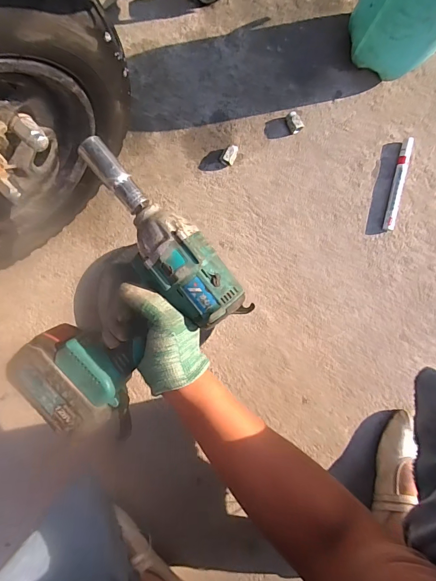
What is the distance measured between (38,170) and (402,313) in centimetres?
55.2

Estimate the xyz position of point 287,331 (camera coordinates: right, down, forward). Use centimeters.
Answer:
(10.9, 6.5, 55.9)

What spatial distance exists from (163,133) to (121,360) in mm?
359

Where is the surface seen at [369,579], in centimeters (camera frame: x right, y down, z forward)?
(10.2, 19.5, 23.9)

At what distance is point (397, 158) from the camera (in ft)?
1.801

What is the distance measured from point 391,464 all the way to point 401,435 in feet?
0.151

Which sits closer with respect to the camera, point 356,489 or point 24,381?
point 24,381

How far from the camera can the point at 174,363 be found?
33.7cm

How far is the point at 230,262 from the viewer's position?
21.85 inches

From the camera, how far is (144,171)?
21.43 inches

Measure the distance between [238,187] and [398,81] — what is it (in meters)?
0.298

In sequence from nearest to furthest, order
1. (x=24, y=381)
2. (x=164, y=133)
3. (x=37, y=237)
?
(x=24, y=381) → (x=37, y=237) → (x=164, y=133)

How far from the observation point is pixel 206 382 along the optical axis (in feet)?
1.183

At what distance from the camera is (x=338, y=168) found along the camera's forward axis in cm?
55.0

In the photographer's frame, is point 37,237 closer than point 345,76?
Yes

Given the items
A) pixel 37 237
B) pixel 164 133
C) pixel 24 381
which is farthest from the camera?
pixel 164 133

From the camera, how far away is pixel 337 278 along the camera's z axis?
1.846 ft

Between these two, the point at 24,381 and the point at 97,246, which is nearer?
the point at 24,381

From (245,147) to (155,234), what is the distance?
11.86 inches

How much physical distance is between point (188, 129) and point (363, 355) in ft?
1.474

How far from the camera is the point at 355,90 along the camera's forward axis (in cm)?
55.0

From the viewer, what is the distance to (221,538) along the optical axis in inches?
26.25

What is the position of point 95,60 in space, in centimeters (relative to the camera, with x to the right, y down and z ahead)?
(-10.3, -19.5, 30.0)
